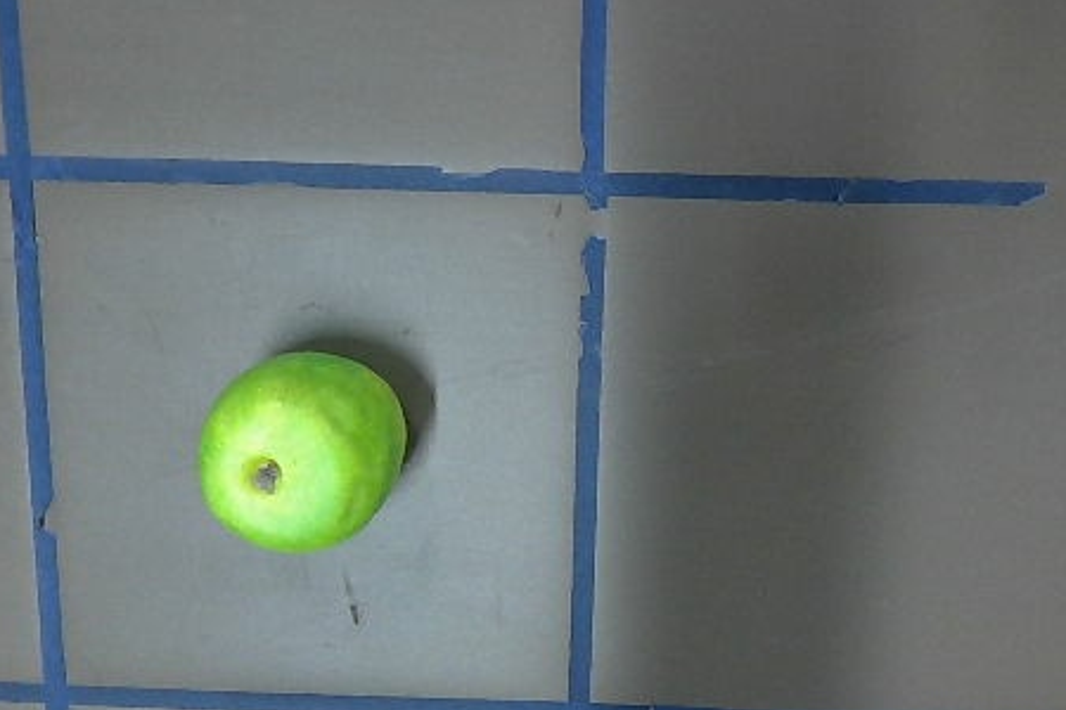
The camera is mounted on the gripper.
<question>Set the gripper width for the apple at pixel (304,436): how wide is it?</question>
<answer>7.1 centimeters.</answer>
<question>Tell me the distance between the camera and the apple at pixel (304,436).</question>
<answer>40.5 centimeters.</answer>
